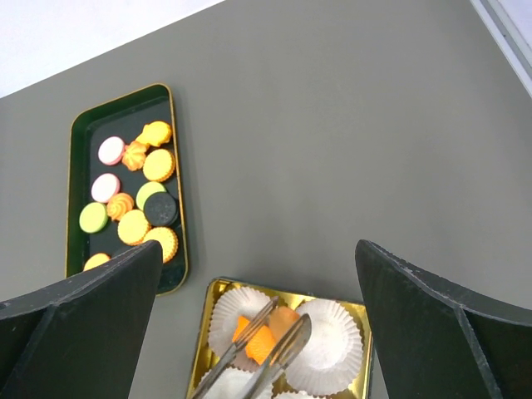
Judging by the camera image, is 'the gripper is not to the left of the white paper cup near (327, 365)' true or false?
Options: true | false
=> false
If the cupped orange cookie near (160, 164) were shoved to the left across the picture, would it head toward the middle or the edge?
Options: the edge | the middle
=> the edge
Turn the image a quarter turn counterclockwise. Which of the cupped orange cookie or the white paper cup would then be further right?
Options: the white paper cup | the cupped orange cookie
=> the white paper cup
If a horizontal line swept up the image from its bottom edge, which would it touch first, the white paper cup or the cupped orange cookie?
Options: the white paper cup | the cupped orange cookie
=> the white paper cup
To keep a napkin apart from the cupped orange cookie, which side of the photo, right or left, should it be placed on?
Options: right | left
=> right
